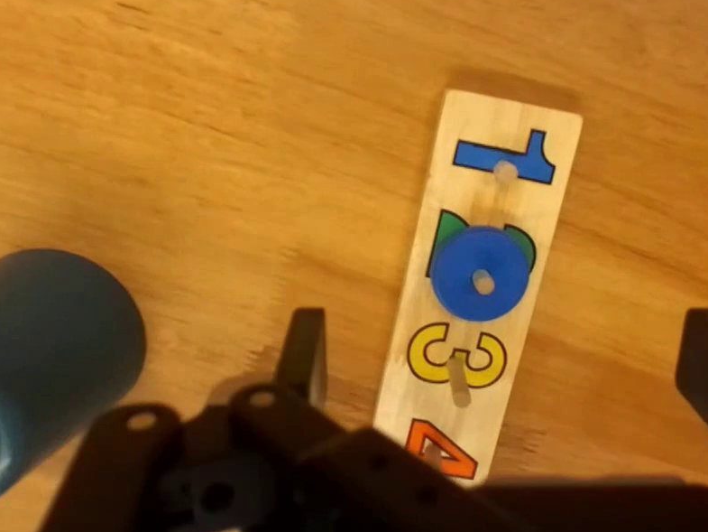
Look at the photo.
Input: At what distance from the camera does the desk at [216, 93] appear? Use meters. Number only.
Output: 0.261
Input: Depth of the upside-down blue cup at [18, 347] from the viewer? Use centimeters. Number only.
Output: 21.9
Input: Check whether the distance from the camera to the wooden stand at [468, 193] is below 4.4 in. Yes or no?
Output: no
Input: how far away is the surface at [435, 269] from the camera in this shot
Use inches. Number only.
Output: 10.3
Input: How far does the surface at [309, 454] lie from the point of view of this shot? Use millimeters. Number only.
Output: 93
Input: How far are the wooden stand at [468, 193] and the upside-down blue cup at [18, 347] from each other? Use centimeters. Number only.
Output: 16.8
